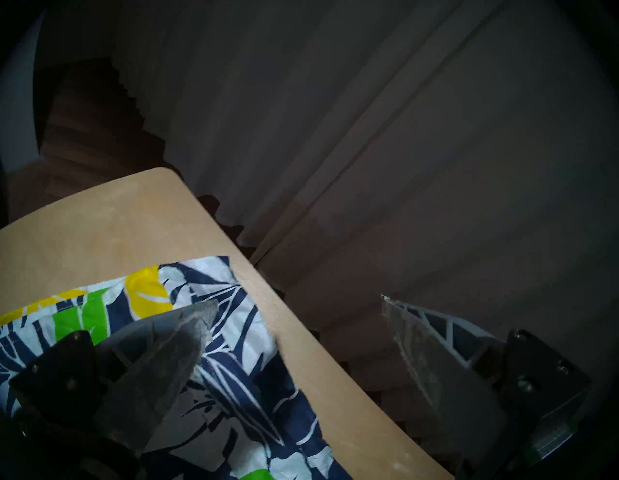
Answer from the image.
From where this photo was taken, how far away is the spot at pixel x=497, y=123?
46.9 cm from the camera.
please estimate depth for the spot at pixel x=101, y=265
Maybe 19.6 cm.
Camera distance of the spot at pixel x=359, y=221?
77.5 cm.
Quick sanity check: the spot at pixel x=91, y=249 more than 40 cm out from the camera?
No.
